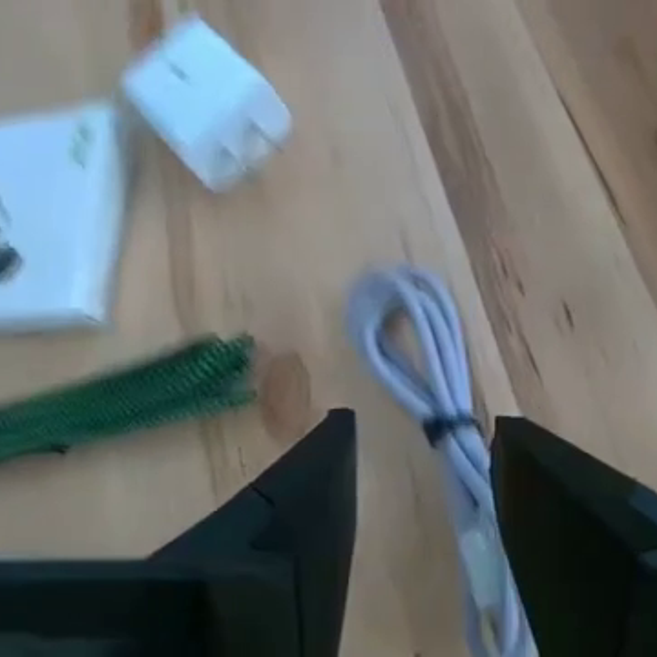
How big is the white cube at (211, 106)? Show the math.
Real span ≈ 5.3 cm
Edge pixels: (155, 44), (262, 162)
Span in the image = √((262 - 155)² + (162 - 44)²) = 159 px
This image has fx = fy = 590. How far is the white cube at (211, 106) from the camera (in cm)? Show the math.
Distance = focal length × real span / span in the image = 590 × 5.3 / 159 = 19.7 cm
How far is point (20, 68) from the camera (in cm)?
26.2
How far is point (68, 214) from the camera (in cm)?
20.7
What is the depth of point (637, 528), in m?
0.063
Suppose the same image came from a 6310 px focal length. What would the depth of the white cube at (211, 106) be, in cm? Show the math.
Distance = focal length × real span / span in the image = 6310 × 5.3 / 159 = 210.3 cm
